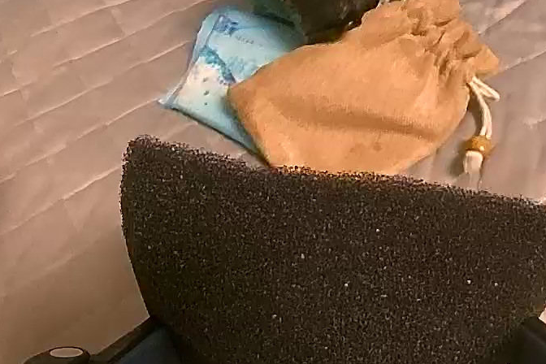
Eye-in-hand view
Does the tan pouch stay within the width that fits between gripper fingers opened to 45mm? No.
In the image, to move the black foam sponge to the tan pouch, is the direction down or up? Up.
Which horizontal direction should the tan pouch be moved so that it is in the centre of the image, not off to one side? Left.
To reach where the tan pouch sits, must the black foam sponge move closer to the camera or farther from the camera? Farther.
